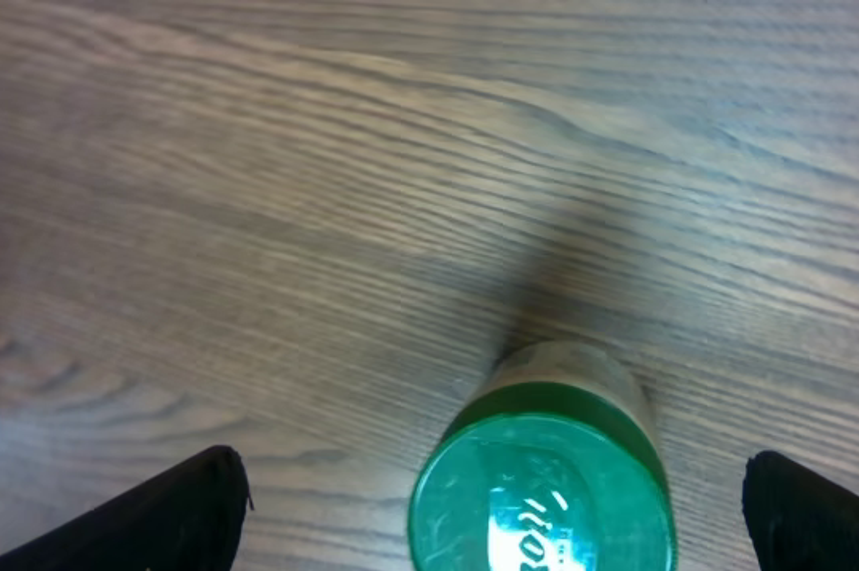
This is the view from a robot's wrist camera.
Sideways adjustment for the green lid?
0.009 m right
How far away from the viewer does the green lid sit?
approx. 0.115 m
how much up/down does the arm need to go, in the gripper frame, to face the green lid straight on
0.021 m down
